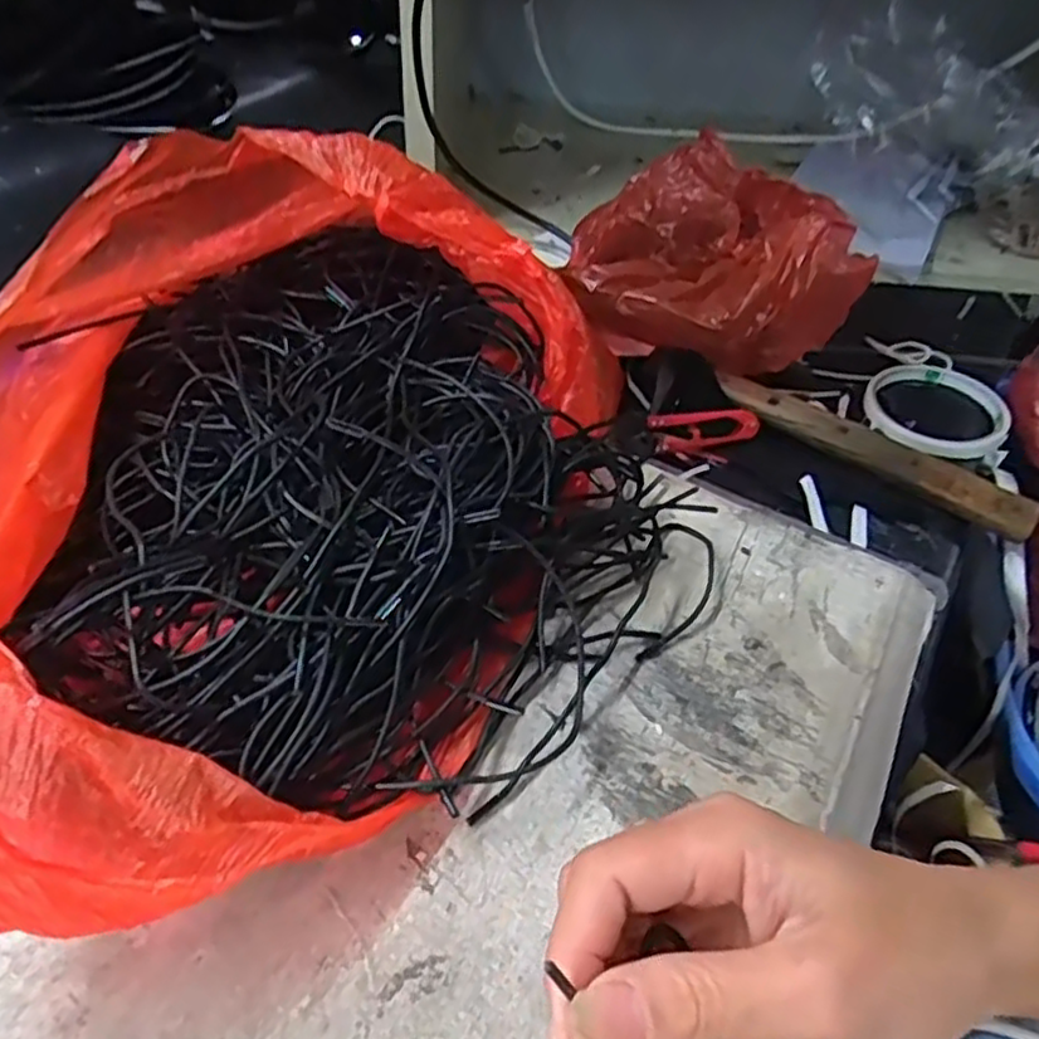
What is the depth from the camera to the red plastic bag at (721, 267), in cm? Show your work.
Edge pixels: (618, 355), (820, 194)
True size parallel to the image plane ≈ 17.0 cm
Apparent size = √((820 − 618)² + (355 − 194)²) = 258 px
Focal length ≈ 810 px
Distance = focal length × true size / apparent size = 810 × 17.0 / 258 = 53.4 cm
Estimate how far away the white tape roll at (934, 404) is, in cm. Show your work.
Edge pixels: (864, 390), (1008, 433)
True size parallel to the image plane ≈ 9.7 cm
Apparent size = √((1008 − 864)² + (433 − 390)²) = 150 px
Distance = focal length × true size / apparent size = 810 × 9.7 / 150 = 52.4 cm
